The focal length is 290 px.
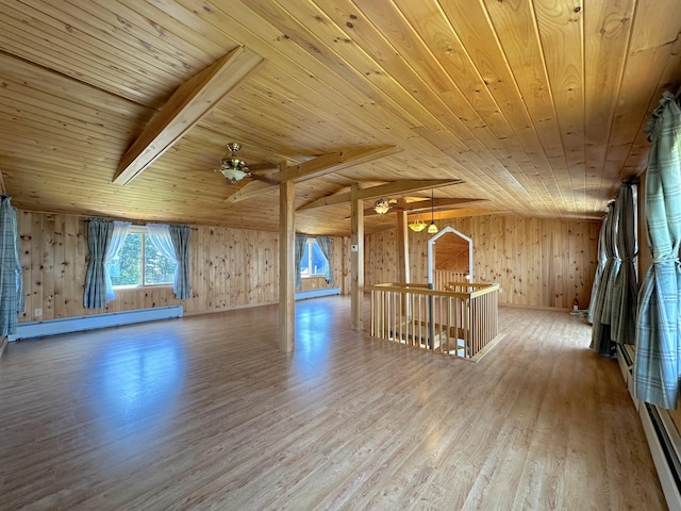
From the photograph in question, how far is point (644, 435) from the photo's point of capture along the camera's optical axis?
2172mm

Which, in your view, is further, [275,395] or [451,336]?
[451,336]

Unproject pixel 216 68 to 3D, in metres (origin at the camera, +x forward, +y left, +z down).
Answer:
(1.94, 0.82, -1.23)

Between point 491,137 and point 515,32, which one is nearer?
point 515,32

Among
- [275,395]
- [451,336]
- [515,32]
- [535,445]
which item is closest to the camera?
[515,32]

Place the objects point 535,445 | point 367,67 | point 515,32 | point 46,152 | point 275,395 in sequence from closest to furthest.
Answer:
point 515,32
point 367,67
point 535,445
point 275,395
point 46,152

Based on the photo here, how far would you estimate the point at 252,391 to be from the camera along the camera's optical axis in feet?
9.68

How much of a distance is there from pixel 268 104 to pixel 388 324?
364 centimetres

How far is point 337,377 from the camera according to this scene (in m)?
3.28

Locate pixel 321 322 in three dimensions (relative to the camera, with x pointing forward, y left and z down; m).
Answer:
(6.14, 0.39, 1.39)

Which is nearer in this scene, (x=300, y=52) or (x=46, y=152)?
(x=300, y=52)

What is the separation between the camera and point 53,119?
283 centimetres

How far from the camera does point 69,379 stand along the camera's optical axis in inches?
129

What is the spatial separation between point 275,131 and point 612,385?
4.39 metres

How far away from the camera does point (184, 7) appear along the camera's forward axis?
1433mm

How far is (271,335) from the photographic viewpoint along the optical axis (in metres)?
5.09

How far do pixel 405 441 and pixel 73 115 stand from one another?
4.11 meters

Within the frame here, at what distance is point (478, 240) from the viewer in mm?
8344

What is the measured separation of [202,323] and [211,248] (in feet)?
6.91

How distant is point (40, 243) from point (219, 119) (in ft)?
15.8

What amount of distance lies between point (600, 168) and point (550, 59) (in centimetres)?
207

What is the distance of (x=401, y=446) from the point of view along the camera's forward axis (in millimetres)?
2080

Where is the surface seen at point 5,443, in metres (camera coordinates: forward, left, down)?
(2.12, 2.42, 1.36)
